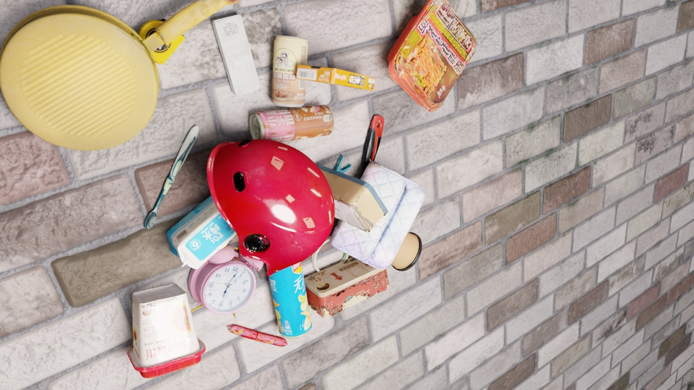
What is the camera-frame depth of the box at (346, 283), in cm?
103.4
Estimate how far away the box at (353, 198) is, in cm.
92.4
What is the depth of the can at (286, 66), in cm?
85.8
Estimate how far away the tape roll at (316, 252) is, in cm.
105.4
